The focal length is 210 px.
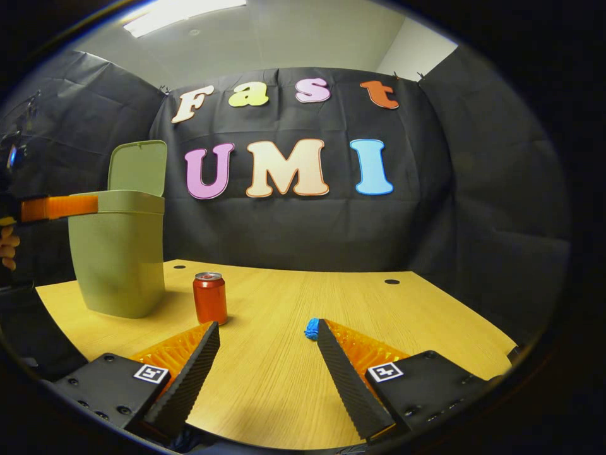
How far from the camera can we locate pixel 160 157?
0.411 meters

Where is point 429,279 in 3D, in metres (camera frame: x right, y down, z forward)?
(0.594, 0.239, 0.796)

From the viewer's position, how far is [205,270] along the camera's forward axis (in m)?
0.743

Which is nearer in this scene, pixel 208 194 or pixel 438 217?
pixel 438 217

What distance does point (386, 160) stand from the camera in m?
0.802

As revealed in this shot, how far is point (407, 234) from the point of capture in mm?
800

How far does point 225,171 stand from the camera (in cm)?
88.8

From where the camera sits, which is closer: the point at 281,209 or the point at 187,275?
the point at 187,275

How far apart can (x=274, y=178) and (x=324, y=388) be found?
32.88 inches

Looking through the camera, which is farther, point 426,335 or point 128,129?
point 128,129

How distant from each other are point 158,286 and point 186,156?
85.4 centimetres

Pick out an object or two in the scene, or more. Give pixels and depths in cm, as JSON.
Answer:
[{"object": "red pop can", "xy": [209, 298], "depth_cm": 30.0}, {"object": "bin", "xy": [118, 260], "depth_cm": 26.1}, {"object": "blue crumpled paper", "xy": [312, 328], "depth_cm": 30.5}, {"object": "wooden table", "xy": [276, 380], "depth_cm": 18.6}]

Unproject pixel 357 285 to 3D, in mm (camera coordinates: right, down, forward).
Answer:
(180, 203, 623)

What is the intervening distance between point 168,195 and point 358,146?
0.981 meters

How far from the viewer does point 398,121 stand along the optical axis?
793mm

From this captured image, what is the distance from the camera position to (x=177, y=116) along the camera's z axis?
3.024 feet

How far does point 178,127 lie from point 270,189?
754mm

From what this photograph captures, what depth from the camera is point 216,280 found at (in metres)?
0.313
